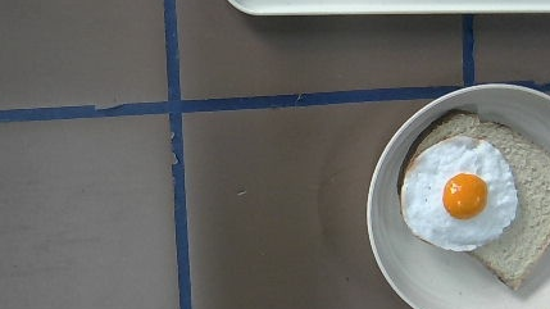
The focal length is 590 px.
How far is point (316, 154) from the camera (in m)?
0.488
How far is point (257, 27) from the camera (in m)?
0.477
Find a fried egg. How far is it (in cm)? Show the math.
Position in the image: (459, 198)
Endpoints: (405, 221), (510, 169)
Size in pixels = √((510 − 405)² + (221 − 169)²) = 117 px
Physical size ≈ 9.1 cm
Distance from the camera = focal length × physical size ÷ size in pixels = 590 × 9.1 ÷ 117 = 45.9 cm
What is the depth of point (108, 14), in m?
0.474
